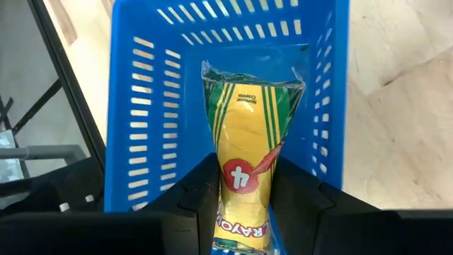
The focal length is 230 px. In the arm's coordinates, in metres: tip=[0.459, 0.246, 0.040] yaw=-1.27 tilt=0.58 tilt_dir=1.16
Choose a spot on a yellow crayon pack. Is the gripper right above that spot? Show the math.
Yellow crayon pack: at (249, 142)
Spot straight below the gripper: (247, 165)
Offset right in the picture ≈ 0.011 m
Offset up in the picture ≈ 0.012 m
Picture right, in the arm's axes = (cos(yaw), sin(yaw)) = (cos(-1.27), sin(-1.27)) = (0.296, -0.955)
Picture up, in the arm's axes = (-sin(yaw), cos(yaw)) = (0.955, 0.296)
Move = offset right × picture right + offset up × picture up = 0.011 × (0.296, -0.955) + 0.012 × (0.955, 0.296) = (0.015, -0.007) m
New position = tip + move = (0.459, 0.246) + (0.015, -0.007) = (0.474, 0.239) m
Distance to move = √(0.015² + (-0.007)²) = 0.017 m
Lined up (within 0.02 m)? 0.017 < 0.02, so yes
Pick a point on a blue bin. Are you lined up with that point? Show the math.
Blue bin: at (134, 106)
Spot straight below the gripper: (247, 165)
Offset right in the picture ≈ -0.063 m
Offset up in the picture ≈ 0.029 m
Picture right, in the arm's axes = (cos(yaw), sin(yaw)) = (cos(-1.27), sin(-1.27)) = (0.296, -0.955)
Picture up, in the arm's axes = (-sin(yaw), cos(yaw)) = (0.955, 0.296)
Move = offset right × picture right + offset up × picture up = -0.063 × (0.296, -0.955) + 0.029 × (0.955, 0.296) = (0.009, 0.069) m
New position = tip + move = (0.459, 0.246) + (0.009, 0.069) = (0.468, 0.315) m
Distance to move = √(0.009² + 0.069²) = 0.070 m
Lined up (within 0.02 m)? 0.070 ≥ 0.02, so no
